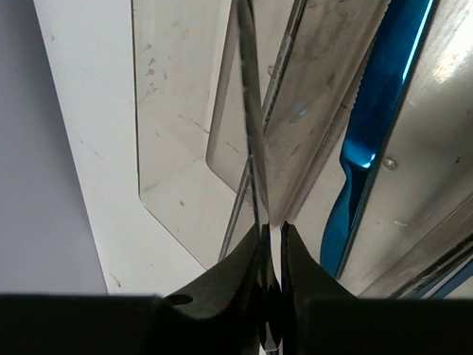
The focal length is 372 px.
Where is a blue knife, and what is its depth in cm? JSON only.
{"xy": [391, 82], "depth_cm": 15.7}
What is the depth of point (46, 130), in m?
0.474
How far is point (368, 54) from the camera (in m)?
0.159
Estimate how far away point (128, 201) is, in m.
0.453
